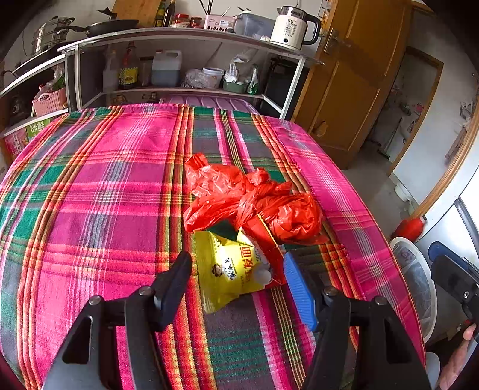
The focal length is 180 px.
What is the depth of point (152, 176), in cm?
17.5
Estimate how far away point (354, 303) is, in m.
0.07
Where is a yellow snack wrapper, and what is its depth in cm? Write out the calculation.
Location: (230, 270)
Edges: (198, 273), (267, 264)
Span in the image = √((267 − 198)² + (273 − 264)²) = 70 px
Actual span ≈ 4.3 cm
Distance = focal length × actual span / span in the image = 180 × 4.3 / 70 = 11.1 cm
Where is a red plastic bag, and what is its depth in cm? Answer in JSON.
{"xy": [225, 193], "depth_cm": 13.4}
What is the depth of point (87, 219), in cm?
12.3
